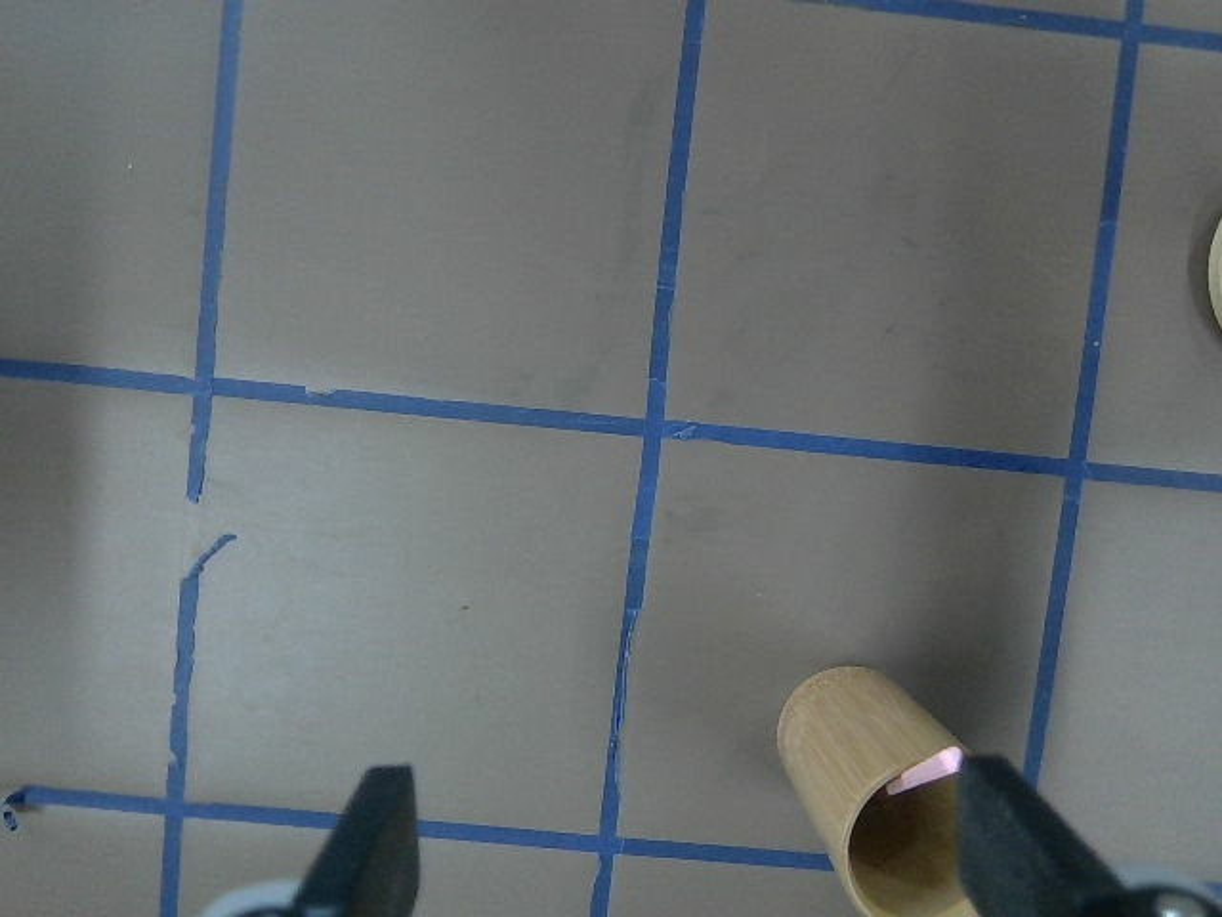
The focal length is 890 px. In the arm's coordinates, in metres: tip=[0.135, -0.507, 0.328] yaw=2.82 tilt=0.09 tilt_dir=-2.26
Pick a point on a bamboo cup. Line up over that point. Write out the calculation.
Bamboo cup: pixel (850, 730)
Going straight down, the gripper lands at: (619, 549)
Error right in the image ≈ 0.106 m
Error up in the image ≈ -0.081 m
Image right, in the arm's axes = (cos(yaw), sin(yaw)) = (cos(2.82), sin(2.82)) = (-0.949, 0.316)
Image up, in the arm's axes = (-sin(yaw), cos(yaw)) = (-0.316, -0.949)
Move = error right * image right + error up * image up = 0.106 * (-0.949, 0.316) + (-0.081) * (-0.316, -0.949) = (-0.075, 0.110) m
Goal = tip + move = (0.135, -0.507) + (-0.075, 0.110) = (0.060, -0.397) m
Length of the move = sqrt((-0.075)^2 + 0.110^2) = 0.133 m
Lined up to begin with (within 0.02 m)? 0.133 >= 0.02, so no
